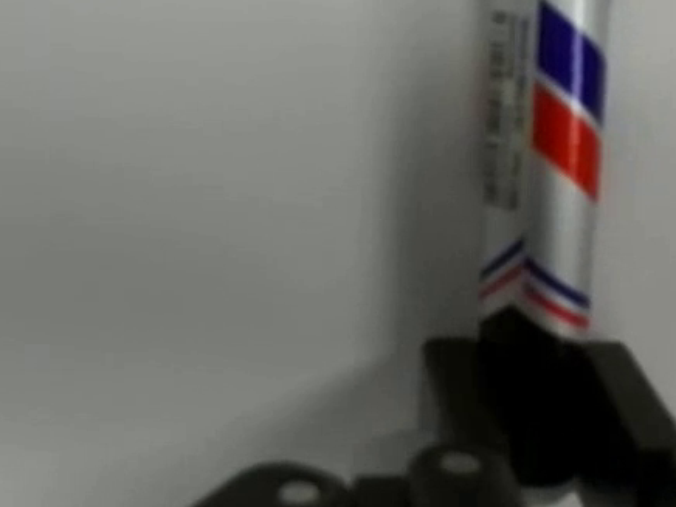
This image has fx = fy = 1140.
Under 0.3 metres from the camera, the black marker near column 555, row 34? Yes
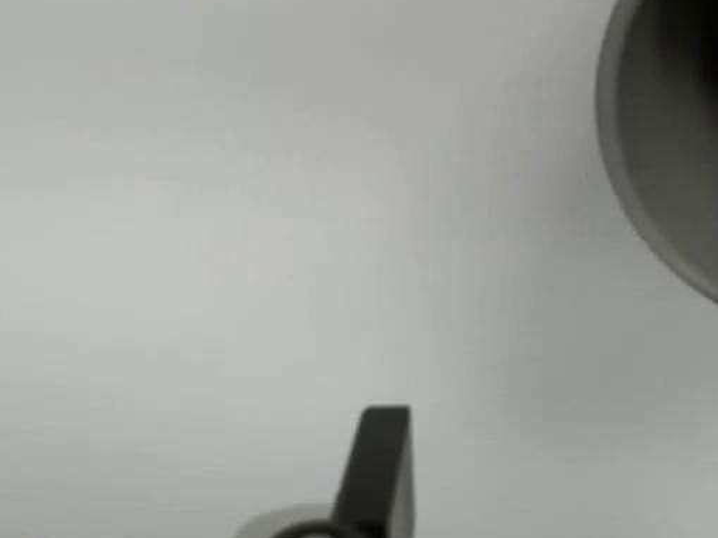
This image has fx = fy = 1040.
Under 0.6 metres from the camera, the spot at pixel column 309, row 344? Yes
